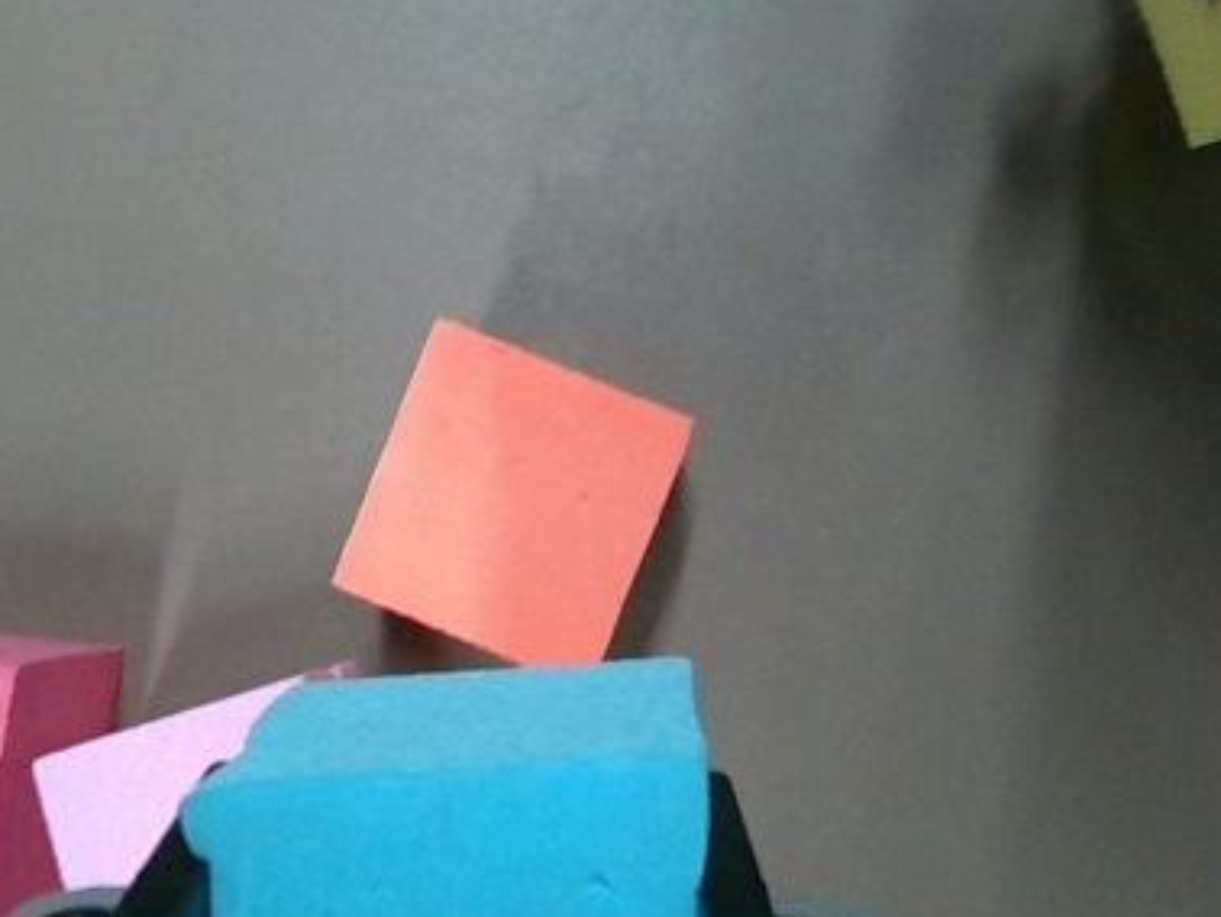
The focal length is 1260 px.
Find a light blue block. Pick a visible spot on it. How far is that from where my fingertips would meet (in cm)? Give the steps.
Where the fingertips would meet: pixel (467, 871), depth ≈ 16.4 cm
Light blue block: pixel (453, 860), depth ≈ 12.2 cm
Forward = object depth - fingertip depth = 12.2 - 16.4 = -4.2 cm
Right of the fingertips ≈ 0.1 cm
Down from the fingertips ≈ -1.7 cm
Total distance = sqrt(forward^2 + right^2 + down^2) = sqrt((-4.2)^2 + 0.1^2 + (-1.7)^2) = 4.5 cm
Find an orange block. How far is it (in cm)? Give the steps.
Location: (524, 473)
Edge pixels: (460, 636), (567, 370)
Size in pixels = sqrt((567 - 460)^2 + (636 - 370)^2) = 287 px
Real size ≈ 6.0 cm
Distance = focal length * real size / size in pixels = 1260 * 6.0 / 287 = 26.3 cm
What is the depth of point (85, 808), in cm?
25.7
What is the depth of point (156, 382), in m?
0.331
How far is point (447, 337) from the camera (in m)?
0.269
